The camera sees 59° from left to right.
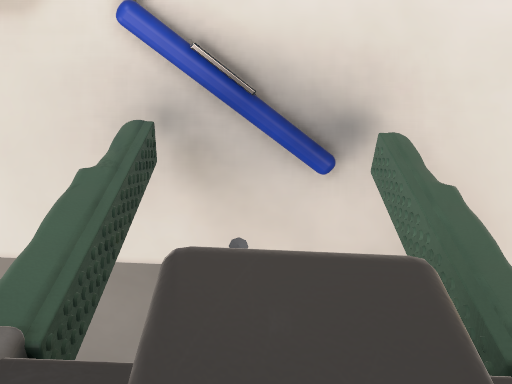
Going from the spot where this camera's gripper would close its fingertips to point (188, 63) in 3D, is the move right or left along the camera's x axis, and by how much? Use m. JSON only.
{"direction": "left", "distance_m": 0.029}

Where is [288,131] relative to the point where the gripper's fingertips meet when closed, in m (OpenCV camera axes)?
(0.010, -0.008, 0.014)

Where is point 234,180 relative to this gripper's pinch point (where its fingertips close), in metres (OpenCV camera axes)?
(-0.013, 0.012, 0.035)

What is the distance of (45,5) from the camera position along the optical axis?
0.538 ft

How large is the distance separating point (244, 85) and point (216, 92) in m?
0.011

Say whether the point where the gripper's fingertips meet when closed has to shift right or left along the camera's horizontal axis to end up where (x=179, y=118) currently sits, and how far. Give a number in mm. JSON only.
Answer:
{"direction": "left", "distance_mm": 35}

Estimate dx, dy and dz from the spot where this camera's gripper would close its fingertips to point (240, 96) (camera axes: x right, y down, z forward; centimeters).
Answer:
(-1.0, -2.0, 0.6)

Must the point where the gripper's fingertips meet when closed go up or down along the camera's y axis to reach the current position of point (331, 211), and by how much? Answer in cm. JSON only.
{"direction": "down", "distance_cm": 2.6}

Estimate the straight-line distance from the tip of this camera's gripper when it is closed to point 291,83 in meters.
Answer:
0.031

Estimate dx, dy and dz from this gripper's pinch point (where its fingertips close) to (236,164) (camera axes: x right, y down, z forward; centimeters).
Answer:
(-1.2, 0.5, 3.1)

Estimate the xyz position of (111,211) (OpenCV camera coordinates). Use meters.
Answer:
(-0.037, 0.005, 0.115)

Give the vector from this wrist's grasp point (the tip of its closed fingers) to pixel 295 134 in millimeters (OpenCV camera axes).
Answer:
(12, -7, 15)

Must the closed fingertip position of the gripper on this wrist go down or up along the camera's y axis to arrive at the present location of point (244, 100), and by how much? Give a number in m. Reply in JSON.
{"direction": "up", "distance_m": 0.019}

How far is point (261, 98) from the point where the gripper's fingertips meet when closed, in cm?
2.6

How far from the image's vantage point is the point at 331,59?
17.4 cm

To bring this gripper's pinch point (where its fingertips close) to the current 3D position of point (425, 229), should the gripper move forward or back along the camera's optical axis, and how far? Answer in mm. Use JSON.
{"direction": "back", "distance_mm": 50}

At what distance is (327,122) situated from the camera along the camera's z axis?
0.616ft

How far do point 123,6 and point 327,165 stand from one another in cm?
9.9

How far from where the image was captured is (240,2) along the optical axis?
0.536ft
